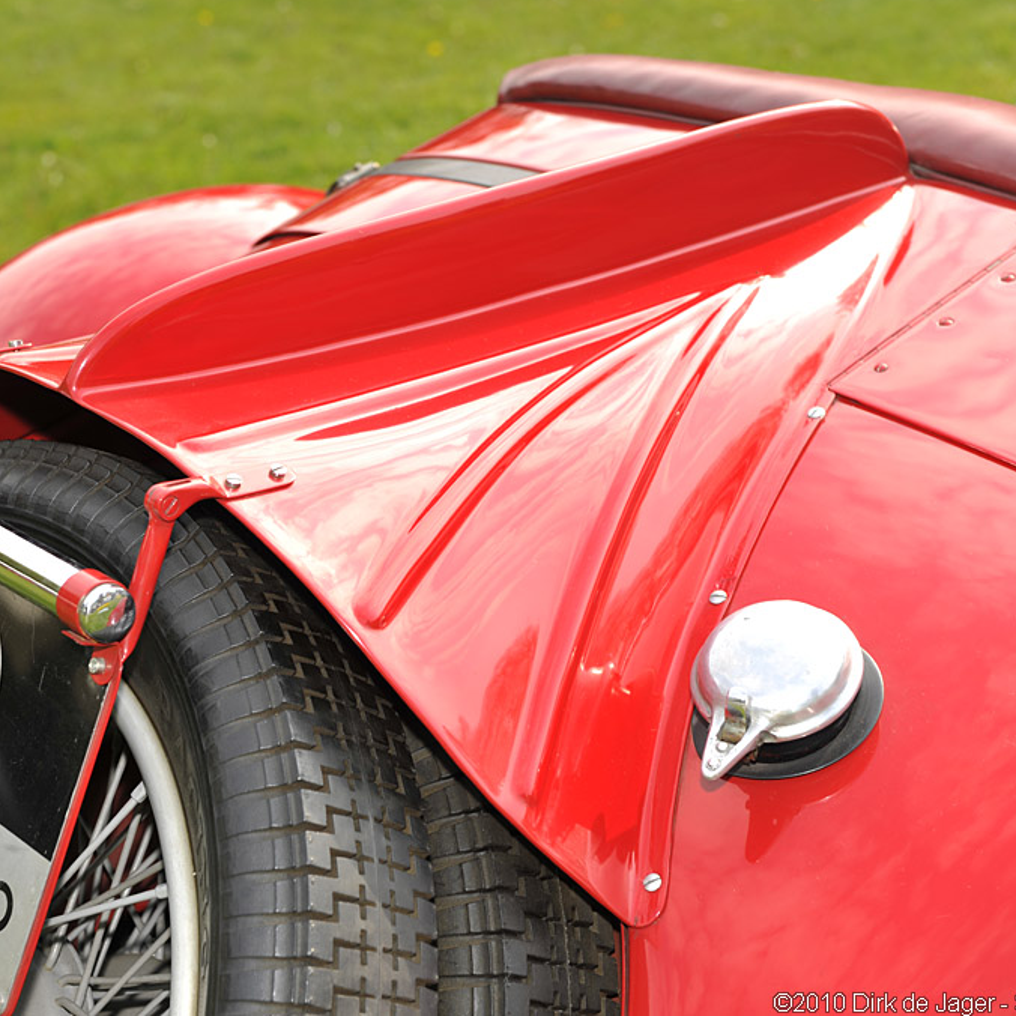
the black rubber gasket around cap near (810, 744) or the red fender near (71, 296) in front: black rubber gasket around cap
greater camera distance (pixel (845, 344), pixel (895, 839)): pixel (845, 344)
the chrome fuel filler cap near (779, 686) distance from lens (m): 1.32
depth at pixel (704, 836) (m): 1.35
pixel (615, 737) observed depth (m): 1.37
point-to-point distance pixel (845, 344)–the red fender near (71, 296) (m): 0.78
